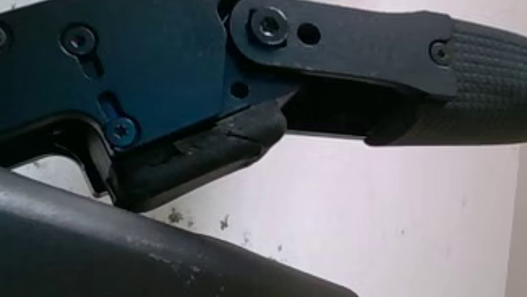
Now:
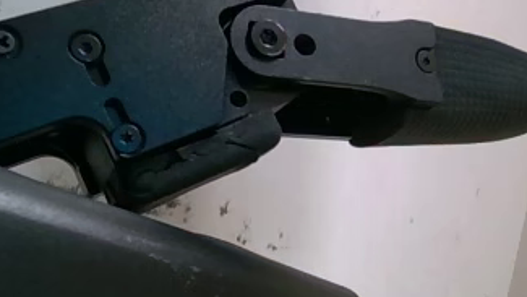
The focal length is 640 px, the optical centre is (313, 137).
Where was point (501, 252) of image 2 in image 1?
[494, 263]
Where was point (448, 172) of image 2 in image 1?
[434, 184]
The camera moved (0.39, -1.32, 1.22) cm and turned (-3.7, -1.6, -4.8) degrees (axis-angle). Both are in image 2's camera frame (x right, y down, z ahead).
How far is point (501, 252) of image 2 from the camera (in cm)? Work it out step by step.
Match in image 1: (494, 263)
Lens distortion: small
Corrected for the turn = (494, 263) rotated by (3.7, 1.6, 4.8) degrees = (502, 237)
Disparity in y = 237 − 252 = -15 px
Pixels from centre = 237 − 137 = 100 px
Depth = (focal length × move down − pixels from centre × move ahead) / disparity = (640 × (-1.32) − 100 × 1.22) / (-15) = (-844.8 − 122) / (-15) = -966.8 / (-15) = 64.5 cm
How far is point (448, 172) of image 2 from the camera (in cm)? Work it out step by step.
Match in image 1: (434, 184)
Lens distortion: small
Corrected for the turn = (434, 184) rotated by (3.7, 1.6, 4.8) degrees = (450, 154)
Disparity in y = 154 − 172 = -18 px
Pixels from centre = 154 − 137 = 17 px
Depth = (focal length × move down − pixels from centre × move ahead) / disparity = (640 × (-1.32) − 17 × 1.22) / (-18) = (-844.8 − 20.74) / (-18) = -865.54 / (-18) = 48.1 cm
